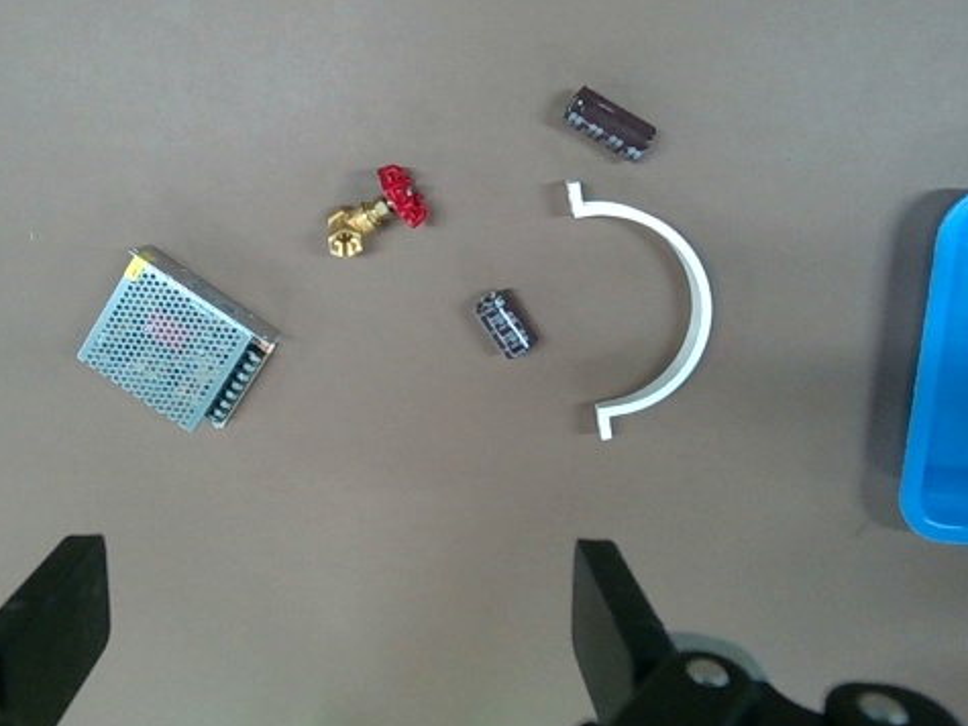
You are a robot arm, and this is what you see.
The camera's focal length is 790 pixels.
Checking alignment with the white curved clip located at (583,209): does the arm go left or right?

right

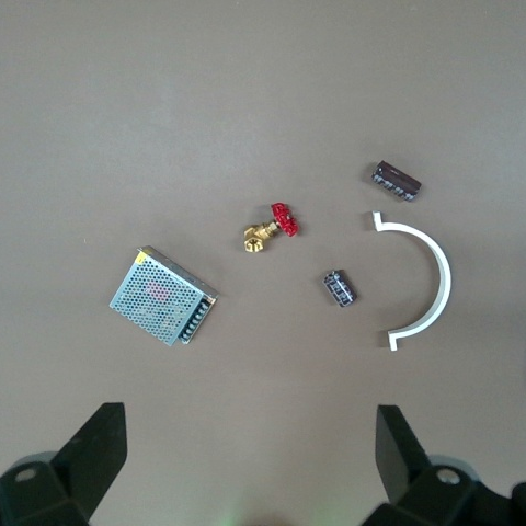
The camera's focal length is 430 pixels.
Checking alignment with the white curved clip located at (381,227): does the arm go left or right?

right

